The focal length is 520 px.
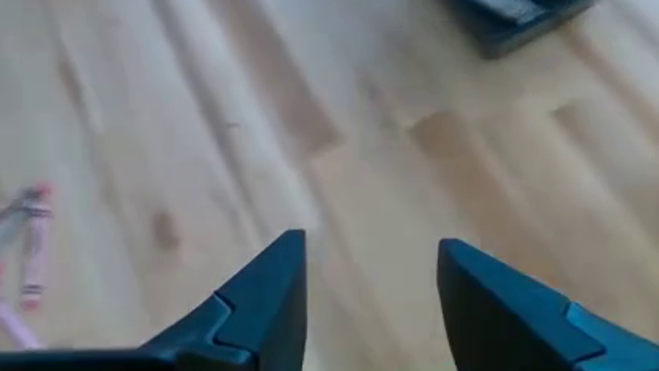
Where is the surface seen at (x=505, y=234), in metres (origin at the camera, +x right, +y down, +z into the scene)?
(0.117, 0.033, 0.343)

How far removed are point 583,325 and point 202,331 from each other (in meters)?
0.050

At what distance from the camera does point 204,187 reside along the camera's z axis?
1.317ft

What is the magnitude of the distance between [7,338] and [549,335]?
44.0 centimetres

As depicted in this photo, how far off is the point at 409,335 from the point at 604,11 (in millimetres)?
275

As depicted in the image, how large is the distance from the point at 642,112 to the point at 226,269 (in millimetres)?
310

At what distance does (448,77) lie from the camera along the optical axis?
15.20 inches

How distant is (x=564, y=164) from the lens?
1.142ft

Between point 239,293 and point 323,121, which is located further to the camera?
point 323,121

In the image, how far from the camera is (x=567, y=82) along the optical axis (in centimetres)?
36.5

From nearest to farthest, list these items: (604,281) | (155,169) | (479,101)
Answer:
1. (604,281)
2. (479,101)
3. (155,169)

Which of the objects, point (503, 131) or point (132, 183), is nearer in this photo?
point (503, 131)

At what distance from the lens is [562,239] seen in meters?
0.334

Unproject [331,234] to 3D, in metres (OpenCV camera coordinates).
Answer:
(0.002, 0.035, 0.368)

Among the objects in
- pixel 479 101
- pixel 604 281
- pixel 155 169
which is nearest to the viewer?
pixel 604 281

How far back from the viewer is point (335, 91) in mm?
403

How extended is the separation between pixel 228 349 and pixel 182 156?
1.215 feet

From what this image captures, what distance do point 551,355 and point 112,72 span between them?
0.465 m

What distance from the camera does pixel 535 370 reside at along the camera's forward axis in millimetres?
68

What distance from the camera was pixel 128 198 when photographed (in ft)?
1.352

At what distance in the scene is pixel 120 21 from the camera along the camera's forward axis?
47.2 cm

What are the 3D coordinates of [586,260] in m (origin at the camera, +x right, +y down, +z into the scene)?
(0.164, 0.048, 0.327)

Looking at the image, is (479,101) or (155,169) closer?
(479,101)
